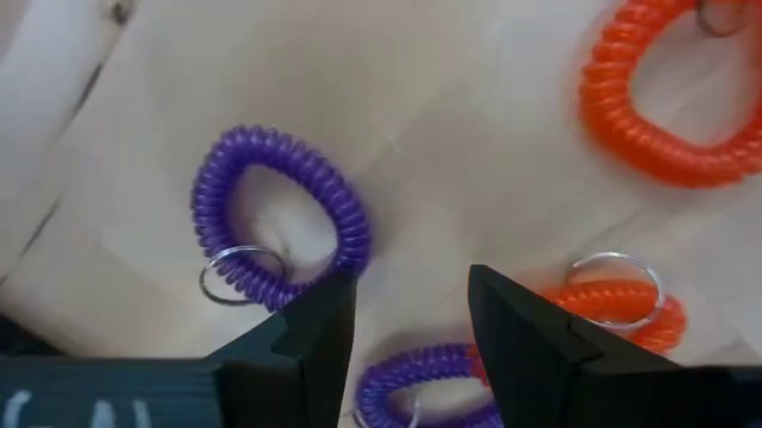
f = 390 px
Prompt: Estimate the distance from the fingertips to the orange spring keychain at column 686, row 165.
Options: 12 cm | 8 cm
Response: 8 cm

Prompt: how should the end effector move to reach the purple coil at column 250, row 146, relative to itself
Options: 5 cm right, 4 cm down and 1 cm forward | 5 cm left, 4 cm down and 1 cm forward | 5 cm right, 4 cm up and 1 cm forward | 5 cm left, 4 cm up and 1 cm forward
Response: 5 cm left, 4 cm up and 1 cm forward

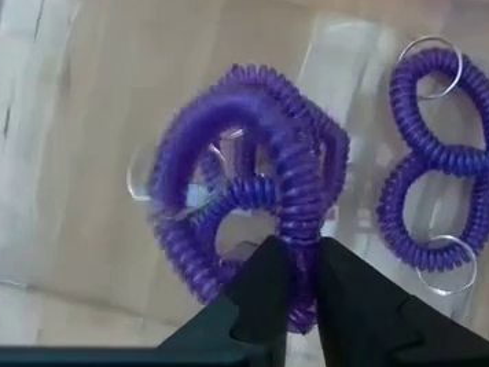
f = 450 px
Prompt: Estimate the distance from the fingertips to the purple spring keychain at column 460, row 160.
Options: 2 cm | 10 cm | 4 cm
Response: 10 cm

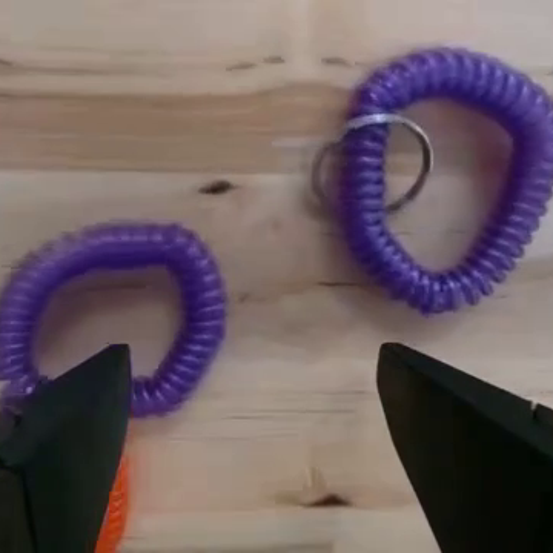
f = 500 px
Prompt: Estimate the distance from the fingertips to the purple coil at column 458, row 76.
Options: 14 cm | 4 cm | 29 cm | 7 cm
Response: 7 cm

